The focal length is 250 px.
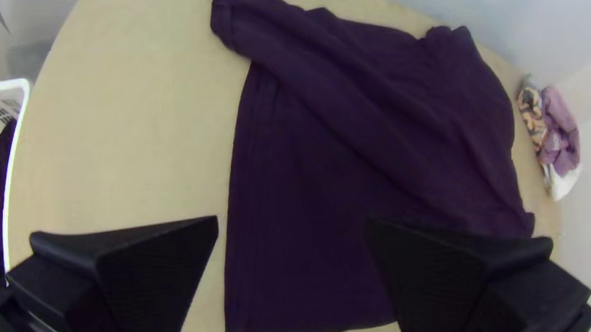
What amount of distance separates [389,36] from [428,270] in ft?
1.25

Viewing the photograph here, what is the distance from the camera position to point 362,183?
0.27m

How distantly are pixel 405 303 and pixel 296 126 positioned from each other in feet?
0.72

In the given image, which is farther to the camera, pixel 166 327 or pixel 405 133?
pixel 405 133

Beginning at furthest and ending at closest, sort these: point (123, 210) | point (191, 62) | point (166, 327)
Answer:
point (191, 62) > point (123, 210) > point (166, 327)

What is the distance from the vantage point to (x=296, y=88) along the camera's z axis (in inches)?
10.78

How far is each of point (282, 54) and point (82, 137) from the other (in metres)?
0.27

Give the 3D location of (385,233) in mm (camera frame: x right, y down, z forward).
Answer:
(34, 26, 88)

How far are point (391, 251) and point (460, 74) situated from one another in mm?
420

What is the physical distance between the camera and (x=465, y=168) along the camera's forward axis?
305 mm

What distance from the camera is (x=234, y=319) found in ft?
0.71

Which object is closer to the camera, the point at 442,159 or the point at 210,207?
the point at 210,207

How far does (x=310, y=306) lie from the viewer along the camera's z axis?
0.769 feet

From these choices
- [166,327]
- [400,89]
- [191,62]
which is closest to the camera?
[166,327]

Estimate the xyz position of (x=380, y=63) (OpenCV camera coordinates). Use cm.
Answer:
(12.2, -14.6, 32.3)

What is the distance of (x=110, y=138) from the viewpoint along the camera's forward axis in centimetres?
23.4

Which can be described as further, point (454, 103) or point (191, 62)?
point (454, 103)

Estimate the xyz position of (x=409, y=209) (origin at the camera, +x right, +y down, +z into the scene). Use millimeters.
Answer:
(136, 52, 278)

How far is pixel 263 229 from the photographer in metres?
0.24

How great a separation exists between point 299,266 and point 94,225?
9.19 inches

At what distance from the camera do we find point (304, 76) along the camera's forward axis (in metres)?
0.28

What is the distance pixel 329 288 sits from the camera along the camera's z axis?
243 millimetres

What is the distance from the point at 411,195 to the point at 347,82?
0.517 feet
